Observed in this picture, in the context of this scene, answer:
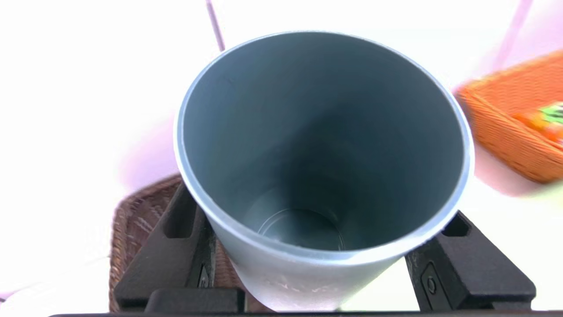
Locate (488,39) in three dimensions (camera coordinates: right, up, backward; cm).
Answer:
(30.0, 17.4, -40.5)

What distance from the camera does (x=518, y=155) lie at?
38.5cm

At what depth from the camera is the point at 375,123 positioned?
0.345ft

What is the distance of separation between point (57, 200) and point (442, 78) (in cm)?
54.1

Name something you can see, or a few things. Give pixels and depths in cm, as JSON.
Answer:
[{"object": "cup", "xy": [321, 167], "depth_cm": 14.0}, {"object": "brown basket", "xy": [132, 229], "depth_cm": 33.7}]

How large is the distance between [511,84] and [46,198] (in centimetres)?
66.6

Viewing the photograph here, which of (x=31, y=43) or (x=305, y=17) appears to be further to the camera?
(x=305, y=17)

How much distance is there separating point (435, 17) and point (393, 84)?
341mm

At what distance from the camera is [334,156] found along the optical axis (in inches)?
5.18

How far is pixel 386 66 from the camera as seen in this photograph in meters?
0.090

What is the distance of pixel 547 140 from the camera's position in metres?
0.339

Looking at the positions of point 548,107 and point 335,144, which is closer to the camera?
point 335,144

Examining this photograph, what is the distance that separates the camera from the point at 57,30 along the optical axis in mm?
228

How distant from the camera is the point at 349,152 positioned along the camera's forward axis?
0.409 feet

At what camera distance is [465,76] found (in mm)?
438

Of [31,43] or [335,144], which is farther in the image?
[31,43]

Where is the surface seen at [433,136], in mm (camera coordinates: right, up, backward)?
(44, 7, -81)

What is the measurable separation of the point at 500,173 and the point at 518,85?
15.8 centimetres
